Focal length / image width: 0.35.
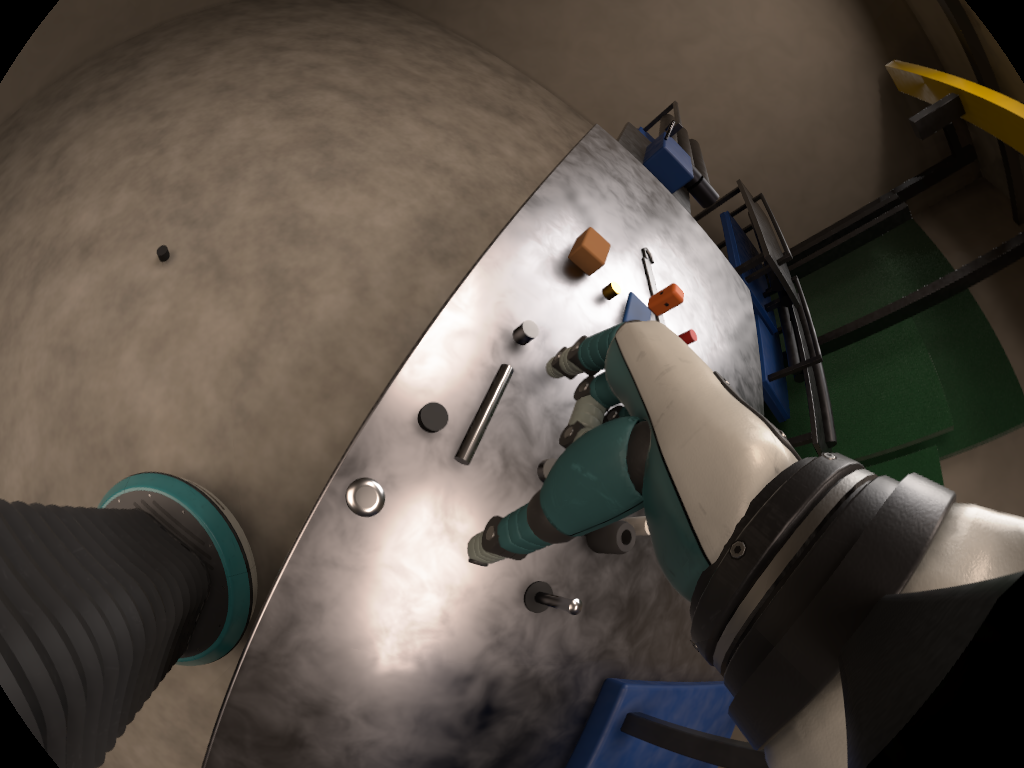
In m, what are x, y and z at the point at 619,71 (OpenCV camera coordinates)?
(1.137, -3.306, 2.643)

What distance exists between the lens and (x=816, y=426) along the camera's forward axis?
160.7cm

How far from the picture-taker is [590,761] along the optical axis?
0.979 feet

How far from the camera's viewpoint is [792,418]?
260.9cm

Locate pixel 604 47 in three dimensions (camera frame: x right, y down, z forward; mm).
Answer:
(964, -3508, 2466)

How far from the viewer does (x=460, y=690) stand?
0.313 m

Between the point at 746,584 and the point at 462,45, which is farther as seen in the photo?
the point at 462,45

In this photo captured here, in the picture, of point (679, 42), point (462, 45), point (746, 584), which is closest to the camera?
point (746, 584)

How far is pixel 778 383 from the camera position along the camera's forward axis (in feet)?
7.105

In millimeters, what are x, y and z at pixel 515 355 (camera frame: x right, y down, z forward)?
(5, -41, 512)

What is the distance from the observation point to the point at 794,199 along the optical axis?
2.853m

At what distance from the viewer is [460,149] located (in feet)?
6.298

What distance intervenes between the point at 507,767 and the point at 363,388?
1177 millimetres

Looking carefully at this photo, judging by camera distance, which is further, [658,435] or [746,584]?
[658,435]

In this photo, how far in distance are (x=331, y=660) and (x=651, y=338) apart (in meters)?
0.412

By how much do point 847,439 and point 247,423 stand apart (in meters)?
3.770

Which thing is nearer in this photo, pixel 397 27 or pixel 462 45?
pixel 397 27

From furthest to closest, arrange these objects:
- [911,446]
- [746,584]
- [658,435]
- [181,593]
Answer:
[911,446], [181,593], [658,435], [746,584]

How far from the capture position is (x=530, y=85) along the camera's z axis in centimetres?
293.1

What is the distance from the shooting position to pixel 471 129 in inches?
81.18

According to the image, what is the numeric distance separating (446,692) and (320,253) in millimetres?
1490

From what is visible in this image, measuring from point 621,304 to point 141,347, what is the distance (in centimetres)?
153.3

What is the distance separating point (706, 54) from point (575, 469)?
4.330 metres
